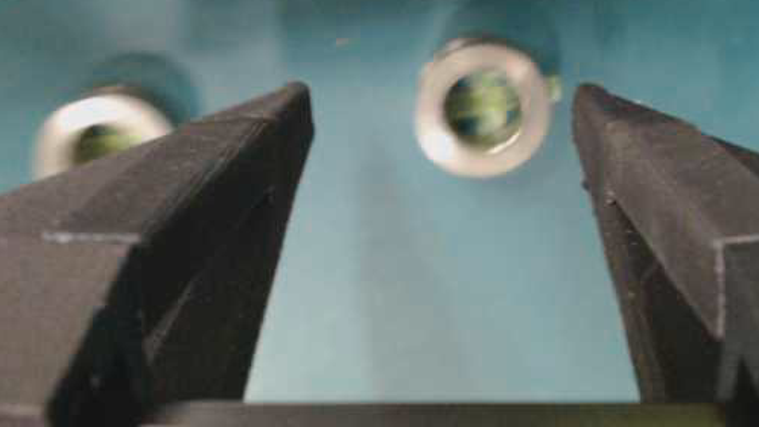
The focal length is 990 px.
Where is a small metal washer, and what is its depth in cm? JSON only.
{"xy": [466, 58], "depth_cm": 18.4}
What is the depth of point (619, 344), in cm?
20.5
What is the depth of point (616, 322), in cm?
20.4
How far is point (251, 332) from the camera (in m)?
0.132
